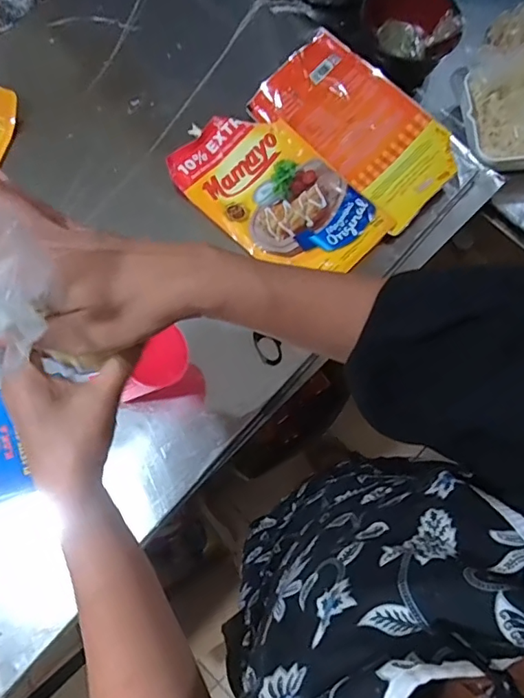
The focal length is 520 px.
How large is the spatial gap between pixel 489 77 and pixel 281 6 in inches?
11.88

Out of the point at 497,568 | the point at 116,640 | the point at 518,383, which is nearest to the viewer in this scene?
the point at 497,568

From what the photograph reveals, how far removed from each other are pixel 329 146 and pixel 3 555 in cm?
60.9

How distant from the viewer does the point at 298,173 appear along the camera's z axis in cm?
65.3

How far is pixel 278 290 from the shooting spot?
290mm

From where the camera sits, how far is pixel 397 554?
25.0 cm

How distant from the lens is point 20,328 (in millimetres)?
247

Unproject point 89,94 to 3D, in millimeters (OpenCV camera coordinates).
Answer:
(-227, -336, 690)

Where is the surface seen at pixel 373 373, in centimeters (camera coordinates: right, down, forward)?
(7.0, 1.5, 32.8)

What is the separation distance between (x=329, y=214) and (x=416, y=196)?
0.11 meters

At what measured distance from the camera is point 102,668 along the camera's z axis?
31.0cm

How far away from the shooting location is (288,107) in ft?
2.16

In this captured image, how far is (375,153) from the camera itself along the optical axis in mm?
662

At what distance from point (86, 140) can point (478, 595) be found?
2.201 feet

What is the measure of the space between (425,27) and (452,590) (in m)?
0.79

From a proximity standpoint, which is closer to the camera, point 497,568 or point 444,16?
point 497,568

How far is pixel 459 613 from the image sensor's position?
0.695ft

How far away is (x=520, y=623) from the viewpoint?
0.654ft

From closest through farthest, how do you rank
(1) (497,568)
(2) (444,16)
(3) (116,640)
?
(1) (497,568) → (3) (116,640) → (2) (444,16)

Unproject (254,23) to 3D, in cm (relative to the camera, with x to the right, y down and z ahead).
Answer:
(-1.1, -44.1, 70.8)

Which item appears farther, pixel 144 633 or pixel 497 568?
pixel 144 633

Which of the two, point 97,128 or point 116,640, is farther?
point 97,128

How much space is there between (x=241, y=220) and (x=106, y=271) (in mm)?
394
